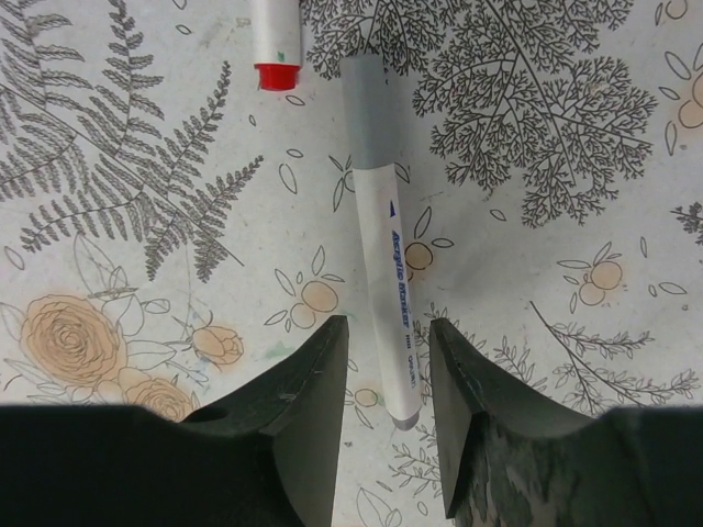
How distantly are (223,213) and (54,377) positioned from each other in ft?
0.334

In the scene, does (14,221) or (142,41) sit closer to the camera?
(142,41)

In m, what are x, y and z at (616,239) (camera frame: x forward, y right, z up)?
(0.142, 0.083, 0.007)

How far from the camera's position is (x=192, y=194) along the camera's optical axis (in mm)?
159

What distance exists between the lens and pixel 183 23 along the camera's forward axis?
0.142m

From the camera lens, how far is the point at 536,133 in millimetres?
136

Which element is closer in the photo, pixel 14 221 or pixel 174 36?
pixel 174 36

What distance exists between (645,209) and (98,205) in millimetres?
177

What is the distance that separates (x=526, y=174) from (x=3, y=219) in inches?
6.94

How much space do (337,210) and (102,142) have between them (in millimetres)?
78

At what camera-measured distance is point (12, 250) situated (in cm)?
17.7

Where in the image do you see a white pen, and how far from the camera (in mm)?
[387,253], 147 mm

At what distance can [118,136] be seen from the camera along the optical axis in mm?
157

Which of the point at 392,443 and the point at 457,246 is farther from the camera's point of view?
the point at 392,443

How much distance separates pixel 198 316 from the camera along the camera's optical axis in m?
0.175

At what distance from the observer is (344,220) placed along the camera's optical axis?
0.154 meters

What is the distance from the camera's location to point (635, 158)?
0.134m

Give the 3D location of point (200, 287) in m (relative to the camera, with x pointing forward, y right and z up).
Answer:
(0.170, -0.052, -0.008)
